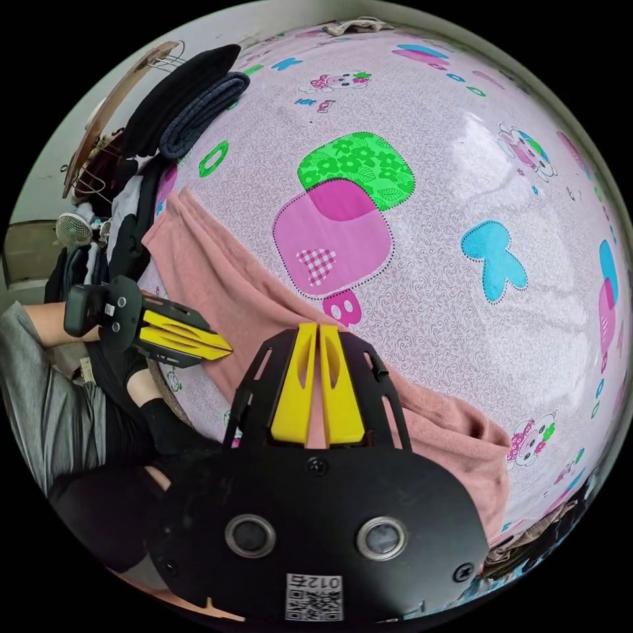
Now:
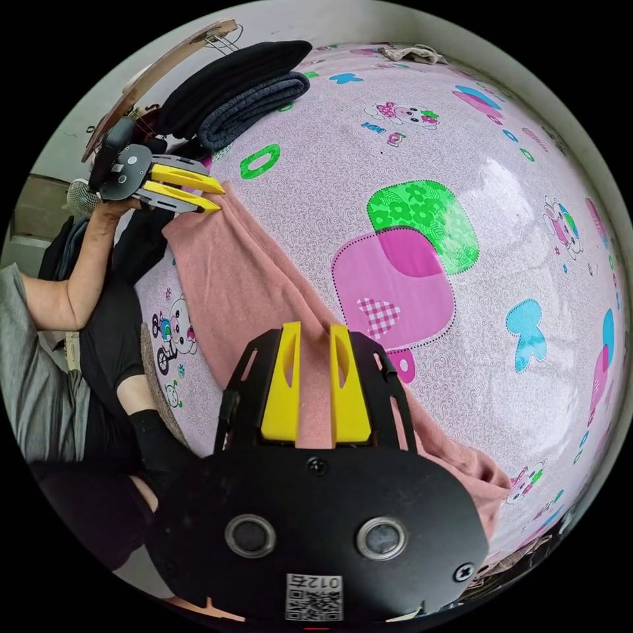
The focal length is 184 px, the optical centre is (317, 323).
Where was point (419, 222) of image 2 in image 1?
[346, 171]
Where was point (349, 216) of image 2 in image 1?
[282, 184]
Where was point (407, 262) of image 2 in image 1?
[338, 209]
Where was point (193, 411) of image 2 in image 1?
[190, 390]
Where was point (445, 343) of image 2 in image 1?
[388, 278]
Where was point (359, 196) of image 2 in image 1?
[291, 165]
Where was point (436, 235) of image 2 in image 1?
[365, 177]
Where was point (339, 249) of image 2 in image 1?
[277, 214]
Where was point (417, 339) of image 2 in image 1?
[356, 278]
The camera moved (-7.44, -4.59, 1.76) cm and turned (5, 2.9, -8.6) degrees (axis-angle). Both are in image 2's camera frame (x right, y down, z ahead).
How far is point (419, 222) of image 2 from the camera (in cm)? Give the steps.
Same point in image 1: (346, 171)
Lens distortion: too large to triangulate
Depth by eye ≈ 19.6 cm
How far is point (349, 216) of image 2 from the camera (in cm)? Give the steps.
Same point in image 1: (282, 184)
Lens distortion: too large to triangulate
Depth by eye ≈ 21.9 cm
